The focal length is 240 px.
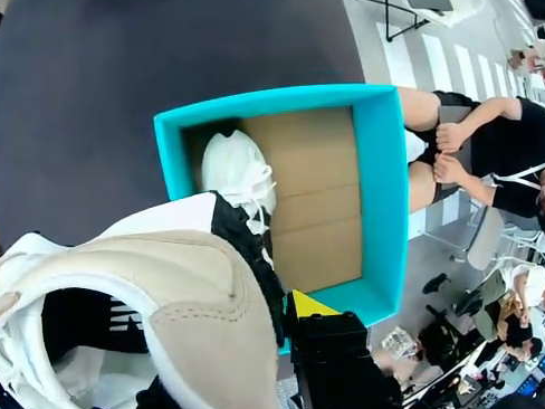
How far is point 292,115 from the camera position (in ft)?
1.213

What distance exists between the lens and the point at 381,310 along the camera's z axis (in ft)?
1.181

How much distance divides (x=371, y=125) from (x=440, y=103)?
22.40 inches

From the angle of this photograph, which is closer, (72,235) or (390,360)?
(72,235)

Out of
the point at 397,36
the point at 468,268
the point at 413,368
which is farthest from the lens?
the point at 413,368

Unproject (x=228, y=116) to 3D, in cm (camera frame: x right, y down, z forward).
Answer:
(-6.3, -12.5, 31.6)

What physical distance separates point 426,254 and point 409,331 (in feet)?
2.892

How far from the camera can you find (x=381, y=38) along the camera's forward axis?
1.071m

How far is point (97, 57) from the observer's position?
284 mm

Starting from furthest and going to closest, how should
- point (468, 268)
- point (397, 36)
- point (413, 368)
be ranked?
point (413, 368), point (468, 268), point (397, 36)

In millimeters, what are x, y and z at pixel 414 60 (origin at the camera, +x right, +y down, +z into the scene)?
(950, -958, 1138)

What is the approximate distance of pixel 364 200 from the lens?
0.412 meters

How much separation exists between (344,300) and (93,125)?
1.892 feet

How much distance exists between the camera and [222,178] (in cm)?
30.7

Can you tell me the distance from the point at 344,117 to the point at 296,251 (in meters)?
0.259

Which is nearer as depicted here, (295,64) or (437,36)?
(295,64)

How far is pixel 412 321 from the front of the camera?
1716mm

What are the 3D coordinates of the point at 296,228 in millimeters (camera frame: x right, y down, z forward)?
(43, 43, 418)

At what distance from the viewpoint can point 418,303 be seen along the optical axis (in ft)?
5.446

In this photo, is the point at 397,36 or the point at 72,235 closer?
the point at 72,235

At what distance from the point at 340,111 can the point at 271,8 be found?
0.772 feet

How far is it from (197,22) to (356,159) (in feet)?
1.257

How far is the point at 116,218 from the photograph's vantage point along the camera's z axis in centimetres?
36.5
